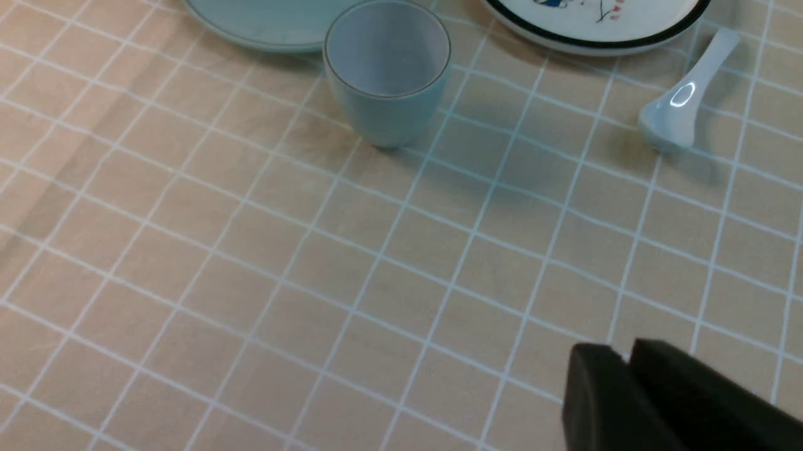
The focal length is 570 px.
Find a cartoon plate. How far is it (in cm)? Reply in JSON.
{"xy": [584, 27], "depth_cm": 42.4}
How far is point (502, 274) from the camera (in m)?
0.35
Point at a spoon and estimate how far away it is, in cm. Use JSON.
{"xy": [667, 116], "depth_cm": 38.8}
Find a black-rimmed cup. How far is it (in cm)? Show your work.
Pixel: (386, 44)
Endpoints: (327, 73), (447, 73)
Size in the image = 447 - 327 = 120 px
Physical size ≈ 6.7 cm
Depth = focal length × physical size / size in the image = 570 × 6.7 / 120 = 31.8 cm
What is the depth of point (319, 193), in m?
0.37
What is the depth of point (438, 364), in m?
0.33
